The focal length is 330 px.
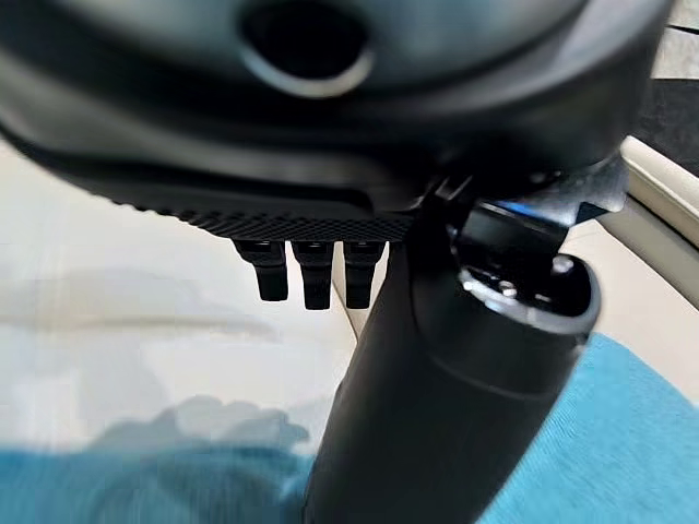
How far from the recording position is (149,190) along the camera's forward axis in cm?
6.1

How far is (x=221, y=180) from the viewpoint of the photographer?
6.2cm

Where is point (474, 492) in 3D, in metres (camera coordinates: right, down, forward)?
(0.026, 0.052, 0.079)

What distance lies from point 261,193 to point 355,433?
0.210ft

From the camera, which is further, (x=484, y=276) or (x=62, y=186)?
(x=62, y=186)

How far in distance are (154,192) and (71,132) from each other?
1.4 centimetres

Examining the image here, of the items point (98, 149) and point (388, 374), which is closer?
point (98, 149)

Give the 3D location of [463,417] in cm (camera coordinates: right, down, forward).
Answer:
(2.0, 2.9, 6.7)

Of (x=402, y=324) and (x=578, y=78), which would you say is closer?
(x=578, y=78)

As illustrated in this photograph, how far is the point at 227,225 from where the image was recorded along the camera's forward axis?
0.078 meters

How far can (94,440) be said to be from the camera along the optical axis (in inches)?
6.39

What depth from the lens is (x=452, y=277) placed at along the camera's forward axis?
2.43 inches

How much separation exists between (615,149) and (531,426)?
5.9cm

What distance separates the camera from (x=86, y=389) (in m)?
0.176

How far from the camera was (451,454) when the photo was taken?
0.072 m

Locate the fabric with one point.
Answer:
(612,437)

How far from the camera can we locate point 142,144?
2.14 inches

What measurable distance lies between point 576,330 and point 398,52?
0.057m
